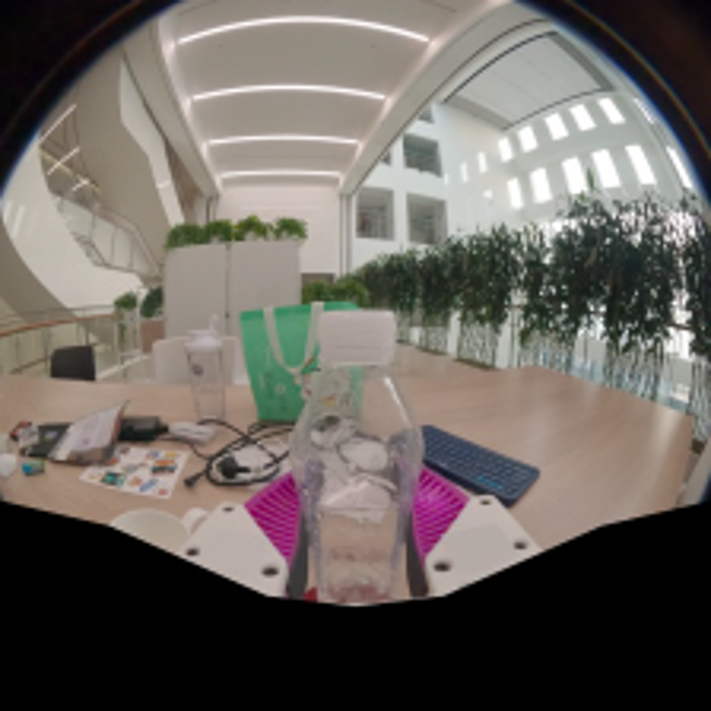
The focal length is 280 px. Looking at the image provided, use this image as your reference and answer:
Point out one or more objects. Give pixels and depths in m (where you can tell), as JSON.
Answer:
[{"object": "dark keyboard", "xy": [484, 465], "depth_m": 0.393}, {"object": "green cup", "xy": [280, 369], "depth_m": 0.576}, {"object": "clear plastic water bottle", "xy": [357, 477]}, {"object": "table", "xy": [557, 430], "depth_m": 0.506}]

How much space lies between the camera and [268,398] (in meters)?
0.59

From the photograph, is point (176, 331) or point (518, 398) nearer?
point (518, 398)

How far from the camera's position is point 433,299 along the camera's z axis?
351.6 centimetres

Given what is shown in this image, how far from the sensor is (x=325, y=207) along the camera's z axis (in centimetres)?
800.1

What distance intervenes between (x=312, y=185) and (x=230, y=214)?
2.81 metres

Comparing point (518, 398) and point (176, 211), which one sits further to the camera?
point (176, 211)

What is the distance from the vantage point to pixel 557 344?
1.99m

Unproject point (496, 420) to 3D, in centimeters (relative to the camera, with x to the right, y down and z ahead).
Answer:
(34.0, 16.3, 60.3)

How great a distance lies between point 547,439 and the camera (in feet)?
1.54

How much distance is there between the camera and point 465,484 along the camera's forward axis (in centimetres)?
35.5

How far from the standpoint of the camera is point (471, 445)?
463mm

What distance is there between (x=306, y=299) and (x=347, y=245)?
5932 millimetres

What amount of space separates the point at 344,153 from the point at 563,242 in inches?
273.32

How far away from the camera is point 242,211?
7.28 metres

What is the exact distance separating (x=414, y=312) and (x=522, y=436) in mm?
3571

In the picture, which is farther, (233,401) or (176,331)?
(176,331)

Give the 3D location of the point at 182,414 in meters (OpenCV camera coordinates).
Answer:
(-0.448, 0.155, 0.597)
